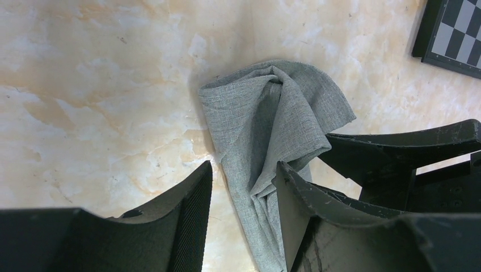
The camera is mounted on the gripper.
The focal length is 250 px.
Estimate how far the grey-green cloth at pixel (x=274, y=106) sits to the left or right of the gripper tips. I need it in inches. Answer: Best guess: 1.1 inches right.
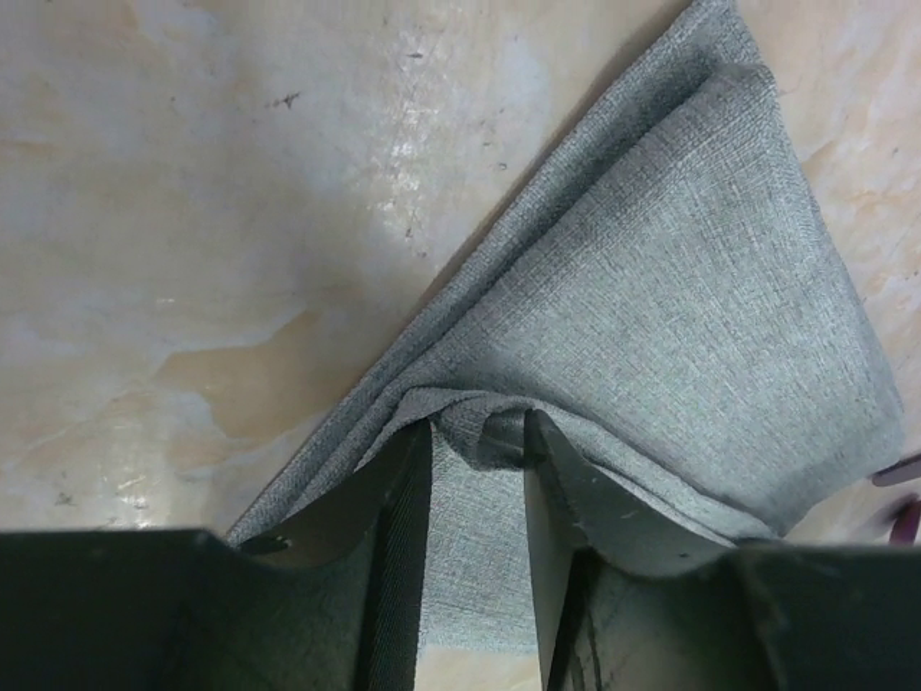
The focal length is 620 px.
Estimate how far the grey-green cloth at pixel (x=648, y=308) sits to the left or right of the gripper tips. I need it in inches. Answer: Best guess: 1.8 inches right.
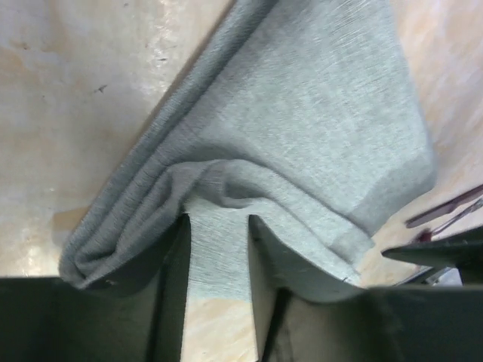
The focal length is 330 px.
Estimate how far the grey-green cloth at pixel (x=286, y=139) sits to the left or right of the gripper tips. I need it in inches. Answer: Best guess: 1.3 inches right.
